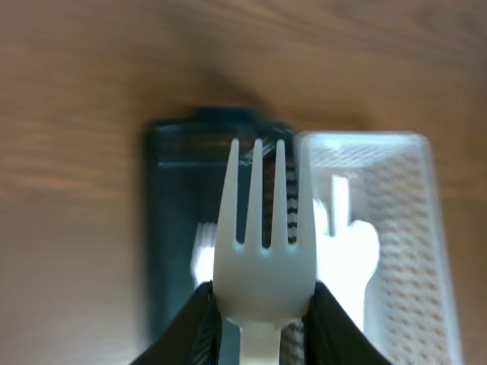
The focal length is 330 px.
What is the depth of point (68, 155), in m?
0.30
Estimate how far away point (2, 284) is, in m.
0.27
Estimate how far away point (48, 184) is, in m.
0.29
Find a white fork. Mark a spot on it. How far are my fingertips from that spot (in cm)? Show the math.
Where the fingertips would meet: pixel (255, 299), depth ≈ 9.5 cm
White fork: pixel (263, 277), depth ≈ 8.5 cm
Ahead = object depth - fingertip depth = 8.5 - 9.5 = -1.0 cm
Right of the fingertips ≈ 0.2 cm
Down from the fingertips ≈ -0.9 cm
Straight-line distance = √(ahead² + right² + down²) = √((-1.0)² + 0.2² + (-0.9)²) = 1.4 cm
